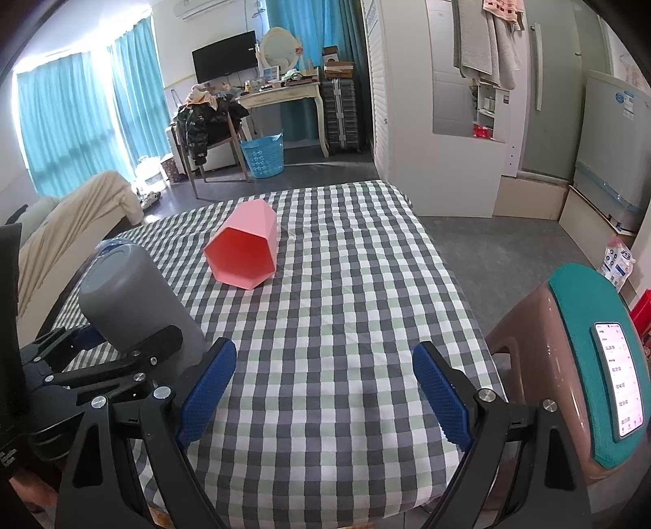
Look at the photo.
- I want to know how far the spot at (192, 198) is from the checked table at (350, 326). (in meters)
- 2.16 m.
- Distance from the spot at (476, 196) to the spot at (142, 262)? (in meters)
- 1.39 m.
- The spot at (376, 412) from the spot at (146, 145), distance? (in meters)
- 3.95 m.
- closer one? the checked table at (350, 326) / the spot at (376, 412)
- The spot at (376, 412).
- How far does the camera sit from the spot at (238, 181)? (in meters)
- 1.96 m.
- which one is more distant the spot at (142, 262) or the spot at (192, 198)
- The spot at (192, 198).
